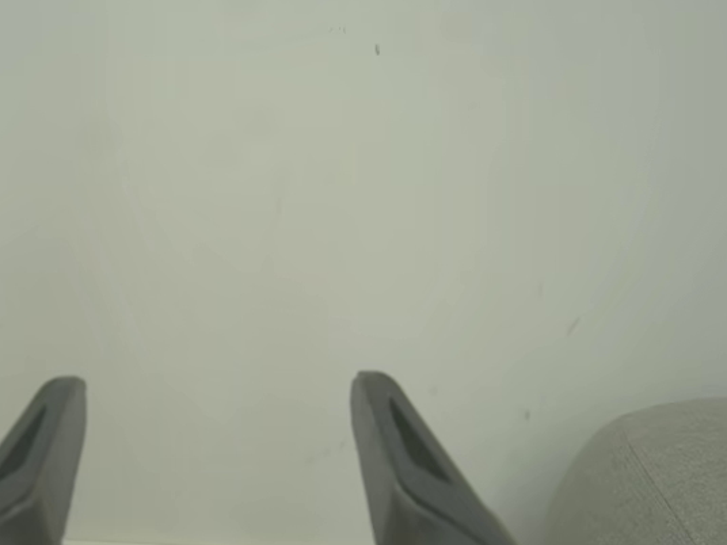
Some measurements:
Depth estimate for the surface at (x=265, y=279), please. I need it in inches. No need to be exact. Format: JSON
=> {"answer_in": 25}
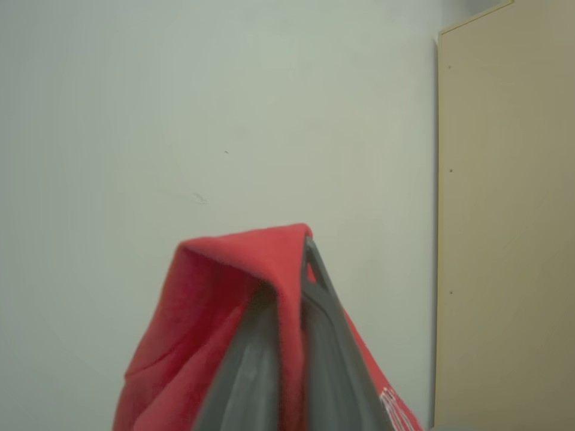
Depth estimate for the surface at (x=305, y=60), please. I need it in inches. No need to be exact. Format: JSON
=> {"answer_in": 24}
